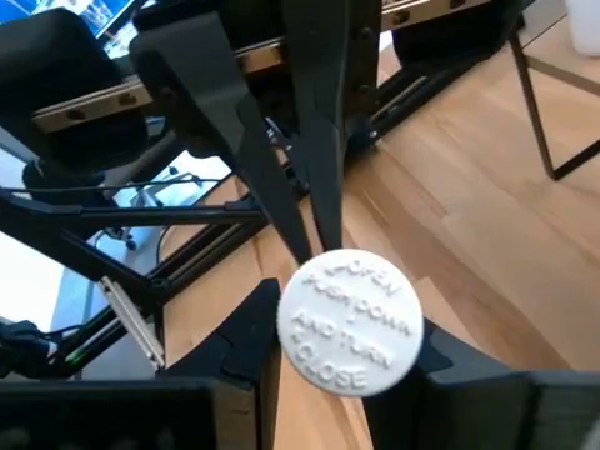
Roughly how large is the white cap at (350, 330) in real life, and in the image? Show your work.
Physical size ~ 2.3 cm
Edges: (350, 249), (350, 395)
Size in pixels = 395 - 249 = 146 px
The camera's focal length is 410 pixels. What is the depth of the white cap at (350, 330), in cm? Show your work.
Depth = focal length * physical size / size in pixels = 410 * 2.3 / 146 = 6.5 cm
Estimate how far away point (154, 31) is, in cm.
13.5
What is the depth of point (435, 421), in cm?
5.6
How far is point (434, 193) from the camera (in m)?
0.45
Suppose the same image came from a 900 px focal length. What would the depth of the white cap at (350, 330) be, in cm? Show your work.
Depth = focal length * physical size / size in pixels = 900 * 2.3 / 146 = 14.2 cm
